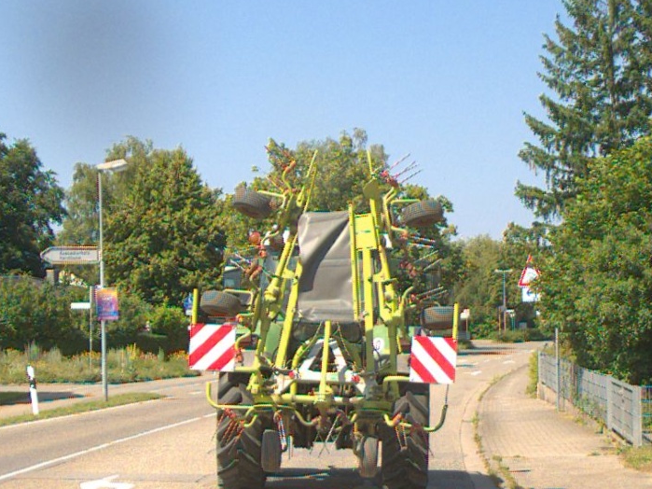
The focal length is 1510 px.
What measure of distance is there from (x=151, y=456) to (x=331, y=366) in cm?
806

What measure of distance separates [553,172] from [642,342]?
44097 mm

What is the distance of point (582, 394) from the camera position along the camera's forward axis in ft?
99.4

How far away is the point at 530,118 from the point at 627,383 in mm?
44878

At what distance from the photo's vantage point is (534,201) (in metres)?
67.9

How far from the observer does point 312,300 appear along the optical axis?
45.2 feet

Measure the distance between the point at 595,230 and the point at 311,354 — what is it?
42.6ft

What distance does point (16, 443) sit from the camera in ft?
79.5

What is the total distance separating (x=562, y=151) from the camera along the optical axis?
222 feet

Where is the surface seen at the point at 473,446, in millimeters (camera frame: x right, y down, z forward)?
(2417, 3147, 24437)

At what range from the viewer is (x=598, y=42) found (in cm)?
6848

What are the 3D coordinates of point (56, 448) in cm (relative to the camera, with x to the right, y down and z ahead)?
(-418, 302, 2337)

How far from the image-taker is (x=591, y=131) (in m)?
67.6

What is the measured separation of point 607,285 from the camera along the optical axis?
25.9 metres

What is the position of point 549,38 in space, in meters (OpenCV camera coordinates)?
(10.33, -8.99, 69.76)

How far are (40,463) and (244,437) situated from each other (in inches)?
219

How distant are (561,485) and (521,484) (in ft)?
1.56

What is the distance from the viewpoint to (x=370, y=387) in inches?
565
